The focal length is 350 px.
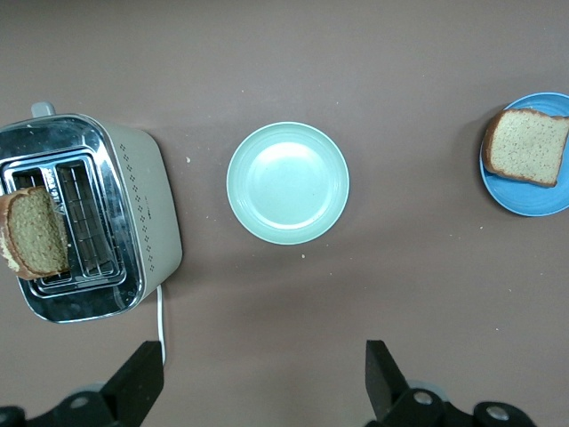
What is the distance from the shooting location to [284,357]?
24.75 inches

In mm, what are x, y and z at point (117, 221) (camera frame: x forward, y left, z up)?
(410, 202, -5)

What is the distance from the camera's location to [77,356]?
2.054 ft

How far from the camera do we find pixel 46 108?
17.32 inches

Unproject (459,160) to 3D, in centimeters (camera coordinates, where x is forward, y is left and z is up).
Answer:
(57.9, -29.1, 9.6)

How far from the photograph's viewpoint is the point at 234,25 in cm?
54.8

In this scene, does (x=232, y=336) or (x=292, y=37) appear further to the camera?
(x=232, y=336)

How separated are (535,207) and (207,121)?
568mm

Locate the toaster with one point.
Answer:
[146, 209]

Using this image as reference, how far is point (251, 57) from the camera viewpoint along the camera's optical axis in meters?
0.56

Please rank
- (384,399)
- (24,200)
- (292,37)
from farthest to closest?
1. (292,37)
2. (24,200)
3. (384,399)

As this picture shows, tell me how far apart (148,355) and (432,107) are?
1.882 feet

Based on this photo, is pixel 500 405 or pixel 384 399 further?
pixel 384 399

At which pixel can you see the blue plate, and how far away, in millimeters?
(532, 202), 577 millimeters

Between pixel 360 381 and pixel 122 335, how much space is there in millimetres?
444

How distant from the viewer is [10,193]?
38.4 centimetres

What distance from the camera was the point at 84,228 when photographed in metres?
0.42

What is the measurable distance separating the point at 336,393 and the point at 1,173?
0.62m

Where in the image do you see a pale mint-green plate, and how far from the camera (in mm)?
(286,182), 577 mm

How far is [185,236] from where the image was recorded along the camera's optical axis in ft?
1.96
